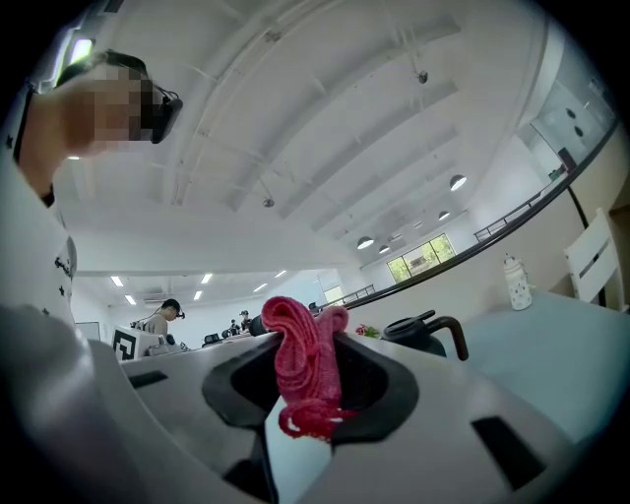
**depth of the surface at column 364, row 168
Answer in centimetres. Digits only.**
337

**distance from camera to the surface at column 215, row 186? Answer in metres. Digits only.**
2.30

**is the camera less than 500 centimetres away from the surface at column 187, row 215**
yes

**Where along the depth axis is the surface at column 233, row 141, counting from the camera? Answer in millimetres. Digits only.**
1772

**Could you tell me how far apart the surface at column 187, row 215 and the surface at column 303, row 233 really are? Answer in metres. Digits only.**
3.16

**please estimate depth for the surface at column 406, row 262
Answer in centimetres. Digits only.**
559

